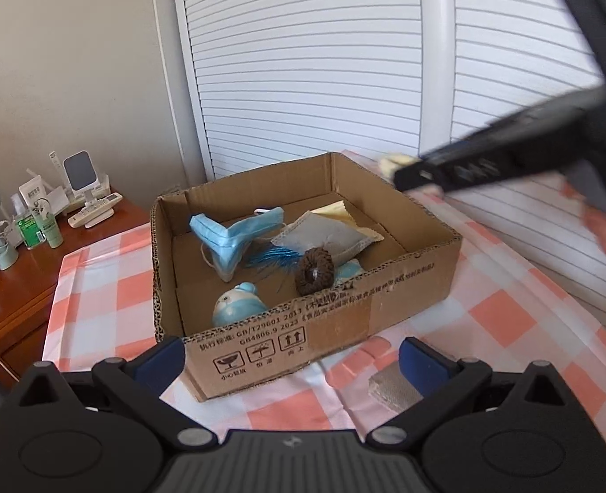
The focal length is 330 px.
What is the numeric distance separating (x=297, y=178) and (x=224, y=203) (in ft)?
0.340

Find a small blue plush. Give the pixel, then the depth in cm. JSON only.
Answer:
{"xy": [236, 305], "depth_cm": 24.0}

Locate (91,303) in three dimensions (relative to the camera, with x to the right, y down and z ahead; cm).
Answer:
(-25.1, 6.5, 33.1)

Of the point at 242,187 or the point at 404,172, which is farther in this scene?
the point at 242,187

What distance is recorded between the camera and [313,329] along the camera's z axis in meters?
0.232

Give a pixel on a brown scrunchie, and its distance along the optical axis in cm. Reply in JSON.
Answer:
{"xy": [316, 272], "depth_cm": 30.5}

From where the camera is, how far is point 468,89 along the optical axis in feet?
1.244

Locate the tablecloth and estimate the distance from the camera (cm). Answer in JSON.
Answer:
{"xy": [513, 318], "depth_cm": 26.8}

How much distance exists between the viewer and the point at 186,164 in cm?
101.2

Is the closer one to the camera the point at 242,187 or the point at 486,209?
the point at 242,187

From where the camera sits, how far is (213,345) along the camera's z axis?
0.199 meters

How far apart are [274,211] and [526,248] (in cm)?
38.2

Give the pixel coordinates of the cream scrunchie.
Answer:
[396, 164]

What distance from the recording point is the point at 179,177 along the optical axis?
1.031 meters

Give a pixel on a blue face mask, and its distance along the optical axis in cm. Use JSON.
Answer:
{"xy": [234, 238], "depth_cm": 29.9}

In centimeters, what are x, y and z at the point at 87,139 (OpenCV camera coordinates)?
(-59.1, -30.5, 74.2)

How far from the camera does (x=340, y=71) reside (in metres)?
0.545

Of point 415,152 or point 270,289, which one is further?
point 415,152

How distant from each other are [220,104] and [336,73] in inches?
15.97

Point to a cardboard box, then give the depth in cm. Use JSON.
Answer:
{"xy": [411, 301], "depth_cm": 26.9}

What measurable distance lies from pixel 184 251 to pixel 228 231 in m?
0.113

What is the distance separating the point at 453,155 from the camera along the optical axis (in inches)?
5.26

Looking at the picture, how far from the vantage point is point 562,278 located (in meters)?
0.392
